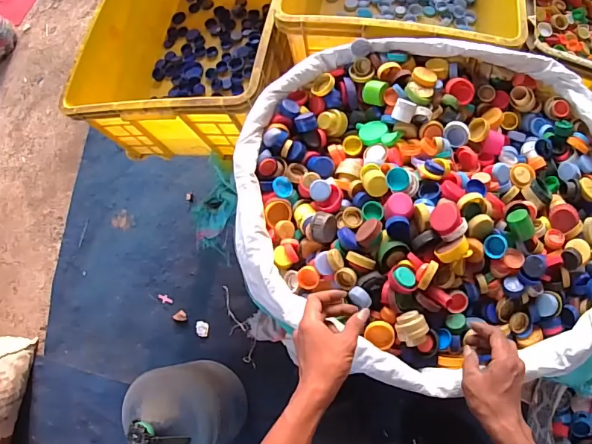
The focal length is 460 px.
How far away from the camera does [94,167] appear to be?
1652 mm

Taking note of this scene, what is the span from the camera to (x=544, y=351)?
0.524 metres

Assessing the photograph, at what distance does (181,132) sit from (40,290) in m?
1.082

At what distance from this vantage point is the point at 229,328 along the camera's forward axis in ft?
4.660

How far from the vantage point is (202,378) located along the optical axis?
3.612 feet

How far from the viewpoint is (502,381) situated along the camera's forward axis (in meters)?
0.439

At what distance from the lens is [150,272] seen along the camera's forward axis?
152.1cm

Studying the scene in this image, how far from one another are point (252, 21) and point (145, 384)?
97.0 cm

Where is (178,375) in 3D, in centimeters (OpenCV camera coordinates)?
(-30.7, 37.3, 108.4)

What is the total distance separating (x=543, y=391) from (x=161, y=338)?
4.078ft

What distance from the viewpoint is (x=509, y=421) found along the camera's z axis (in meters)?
0.419

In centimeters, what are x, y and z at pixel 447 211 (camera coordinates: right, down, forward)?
(19.6, -1.8, 57.6)

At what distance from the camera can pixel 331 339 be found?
490mm

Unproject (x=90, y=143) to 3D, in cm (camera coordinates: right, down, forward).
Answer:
(-81.4, -33.8, 166.7)

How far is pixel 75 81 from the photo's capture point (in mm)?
856
